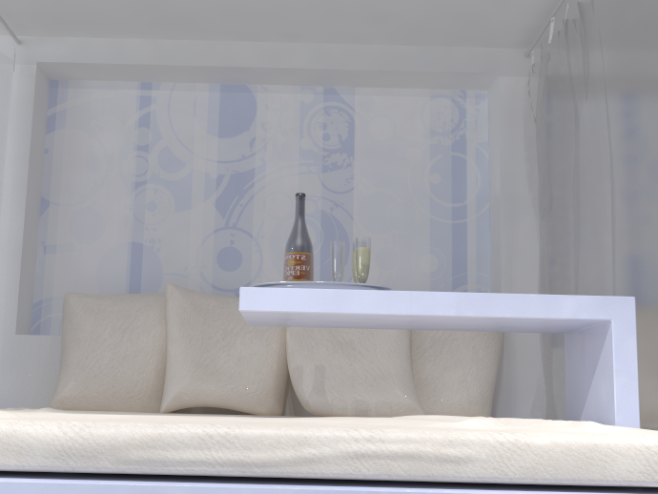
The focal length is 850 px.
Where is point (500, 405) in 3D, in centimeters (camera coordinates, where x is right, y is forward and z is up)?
(69, 344, -65)

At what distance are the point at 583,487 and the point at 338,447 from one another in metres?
0.47

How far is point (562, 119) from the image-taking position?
323 centimetres

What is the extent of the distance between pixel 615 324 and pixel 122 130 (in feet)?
7.88

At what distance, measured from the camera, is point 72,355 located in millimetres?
3284

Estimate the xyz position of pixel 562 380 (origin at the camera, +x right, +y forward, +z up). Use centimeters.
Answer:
(84, 305, -48)

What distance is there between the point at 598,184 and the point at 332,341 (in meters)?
1.14

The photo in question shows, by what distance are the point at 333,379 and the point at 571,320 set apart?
1.11 metres

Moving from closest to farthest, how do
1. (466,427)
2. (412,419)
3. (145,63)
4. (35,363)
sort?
(466,427), (412,419), (35,363), (145,63)

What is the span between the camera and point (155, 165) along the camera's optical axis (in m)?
3.78

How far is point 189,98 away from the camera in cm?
385

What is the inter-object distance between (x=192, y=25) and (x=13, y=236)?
1157 millimetres

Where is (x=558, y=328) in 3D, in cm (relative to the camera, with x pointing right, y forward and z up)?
(68, 253, -24)

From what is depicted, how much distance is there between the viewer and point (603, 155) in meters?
2.81

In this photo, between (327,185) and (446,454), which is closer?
(446,454)

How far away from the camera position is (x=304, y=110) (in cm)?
386

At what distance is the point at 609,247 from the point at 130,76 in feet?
7.28

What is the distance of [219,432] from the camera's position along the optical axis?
1442mm

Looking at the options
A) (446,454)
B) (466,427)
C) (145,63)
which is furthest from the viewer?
(145,63)

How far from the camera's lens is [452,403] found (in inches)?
129

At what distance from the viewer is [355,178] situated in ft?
12.5

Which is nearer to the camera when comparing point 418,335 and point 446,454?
point 446,454

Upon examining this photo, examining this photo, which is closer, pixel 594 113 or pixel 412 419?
pixel 412 419
